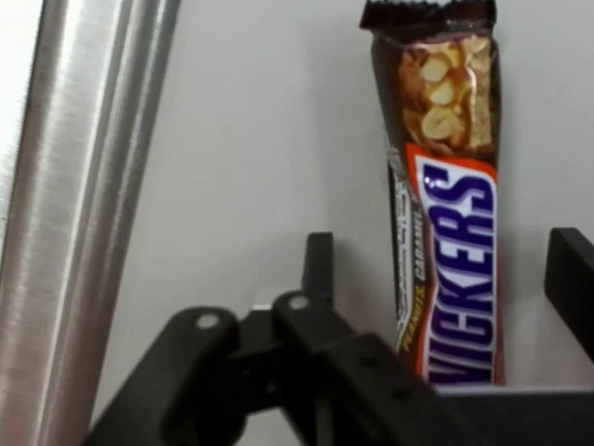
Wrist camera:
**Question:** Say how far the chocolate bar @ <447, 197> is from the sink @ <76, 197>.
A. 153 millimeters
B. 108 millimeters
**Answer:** B. 108 millimeters

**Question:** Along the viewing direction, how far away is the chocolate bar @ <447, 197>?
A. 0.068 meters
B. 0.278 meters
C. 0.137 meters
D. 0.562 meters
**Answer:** C. 0.137 meters

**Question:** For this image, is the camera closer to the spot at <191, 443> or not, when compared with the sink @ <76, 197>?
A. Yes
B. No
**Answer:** A. Yes

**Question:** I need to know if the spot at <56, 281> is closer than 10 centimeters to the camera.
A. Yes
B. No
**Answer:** B. No

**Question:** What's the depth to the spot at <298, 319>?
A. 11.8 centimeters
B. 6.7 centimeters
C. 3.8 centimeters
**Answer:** A. 11.8 centimeters

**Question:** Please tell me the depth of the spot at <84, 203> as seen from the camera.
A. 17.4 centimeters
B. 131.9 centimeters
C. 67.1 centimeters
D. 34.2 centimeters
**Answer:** A. 17.4 centimeters

